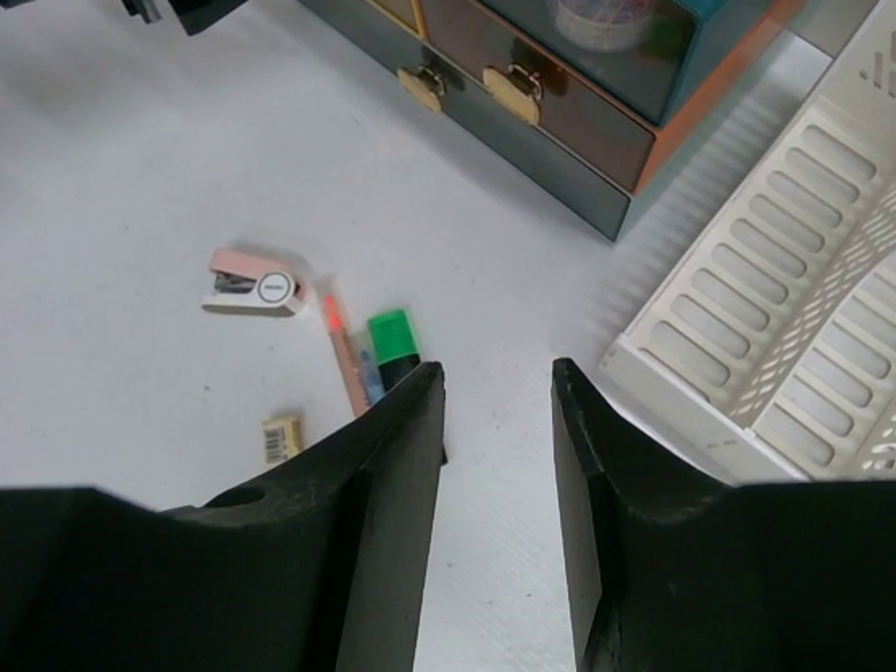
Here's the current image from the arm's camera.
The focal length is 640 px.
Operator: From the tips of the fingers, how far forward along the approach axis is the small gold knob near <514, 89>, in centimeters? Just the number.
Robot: 21.4
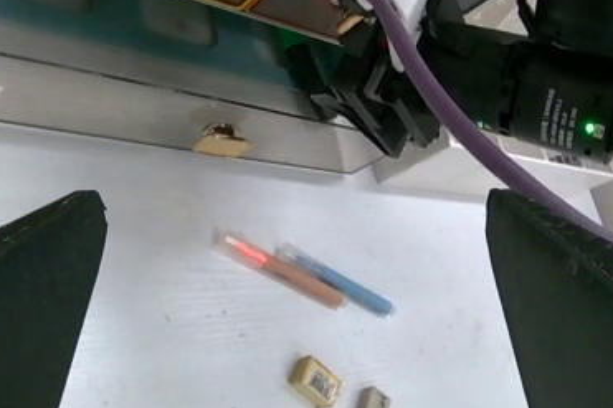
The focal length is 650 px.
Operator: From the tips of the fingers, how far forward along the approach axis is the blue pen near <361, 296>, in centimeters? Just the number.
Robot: 14.5
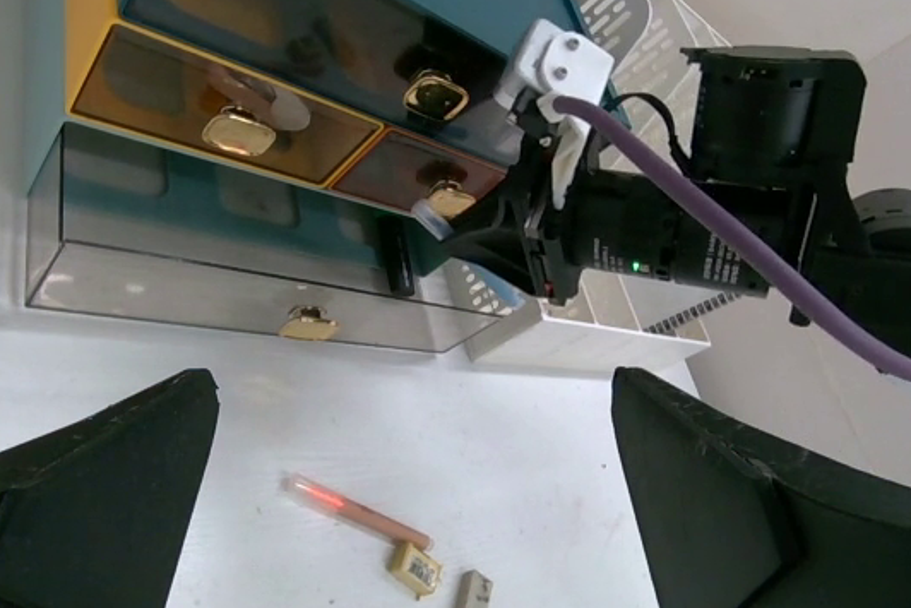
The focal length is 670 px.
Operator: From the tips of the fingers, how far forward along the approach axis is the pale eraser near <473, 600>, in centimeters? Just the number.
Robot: 5.9
